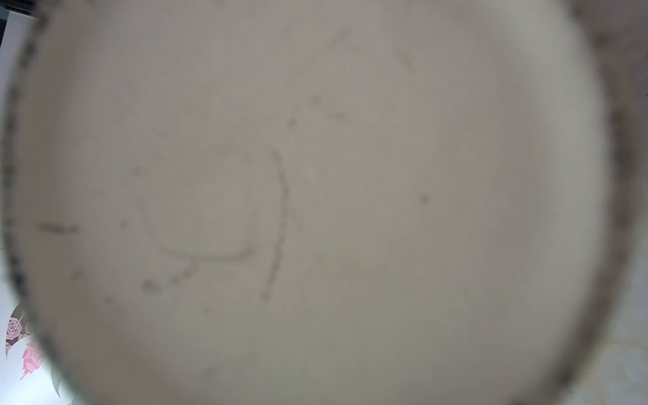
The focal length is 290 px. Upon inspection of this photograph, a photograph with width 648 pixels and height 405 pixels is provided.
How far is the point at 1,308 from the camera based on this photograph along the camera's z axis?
58.8 cm

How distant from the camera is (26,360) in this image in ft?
1.952

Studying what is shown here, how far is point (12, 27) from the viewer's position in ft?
2.018

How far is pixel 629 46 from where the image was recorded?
10.83 inches

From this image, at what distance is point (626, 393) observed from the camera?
22.9 cm
